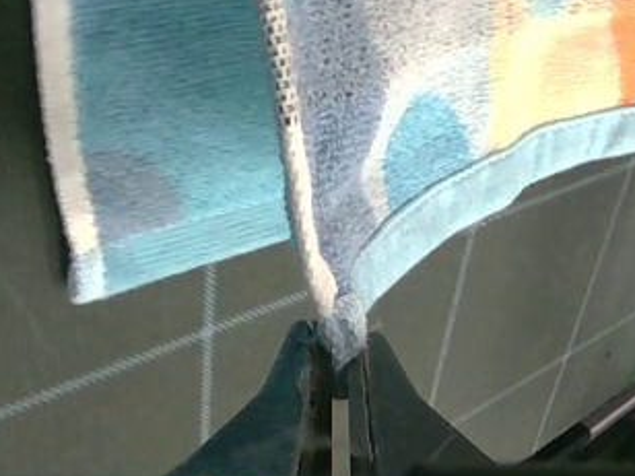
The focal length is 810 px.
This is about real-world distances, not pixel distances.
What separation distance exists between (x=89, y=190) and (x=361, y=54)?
6.4 cm

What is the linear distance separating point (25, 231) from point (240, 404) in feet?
0.323

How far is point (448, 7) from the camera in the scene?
177mm

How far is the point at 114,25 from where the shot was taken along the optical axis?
0.520 feet

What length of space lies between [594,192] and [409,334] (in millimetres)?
106

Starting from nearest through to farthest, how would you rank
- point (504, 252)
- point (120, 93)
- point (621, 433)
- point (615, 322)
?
point (120, 93), point (504, 252), point (615, 322), point (621, 433)

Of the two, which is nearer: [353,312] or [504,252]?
[353,312]

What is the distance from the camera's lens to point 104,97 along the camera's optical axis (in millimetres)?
165

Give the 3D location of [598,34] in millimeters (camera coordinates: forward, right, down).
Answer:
(217, 77, -56)

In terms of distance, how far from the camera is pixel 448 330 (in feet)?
1.009

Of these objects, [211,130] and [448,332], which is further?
[448,332]

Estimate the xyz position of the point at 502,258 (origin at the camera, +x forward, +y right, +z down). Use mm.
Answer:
(307, 71, 8)

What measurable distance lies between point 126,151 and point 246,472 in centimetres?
10.7

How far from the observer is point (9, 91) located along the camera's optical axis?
154mm

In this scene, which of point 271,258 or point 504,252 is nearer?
point 271,258

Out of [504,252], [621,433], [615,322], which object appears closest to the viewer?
[504,252]

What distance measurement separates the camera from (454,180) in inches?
7.44

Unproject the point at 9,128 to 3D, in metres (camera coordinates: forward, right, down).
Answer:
(0.158, -0.059, -0.021)

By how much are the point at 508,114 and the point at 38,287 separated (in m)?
0.118

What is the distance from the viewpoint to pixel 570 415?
0.447 metres

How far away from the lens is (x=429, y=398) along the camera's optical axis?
32.4cm

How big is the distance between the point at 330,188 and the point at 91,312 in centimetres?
7.7

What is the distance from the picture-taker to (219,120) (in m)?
0.182
